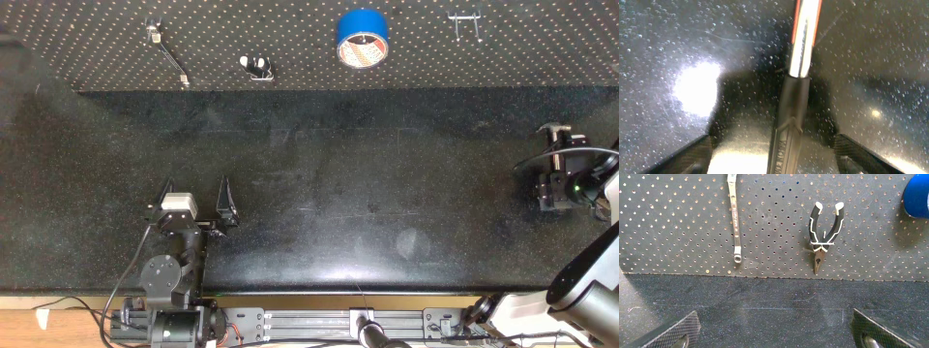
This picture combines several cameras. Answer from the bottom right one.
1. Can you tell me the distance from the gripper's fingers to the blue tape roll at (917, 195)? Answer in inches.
14.1 inches, roughly.
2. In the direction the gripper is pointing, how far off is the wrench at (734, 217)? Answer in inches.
9.5 inches along the approach axis.
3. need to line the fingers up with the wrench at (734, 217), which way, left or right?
My answer: left.
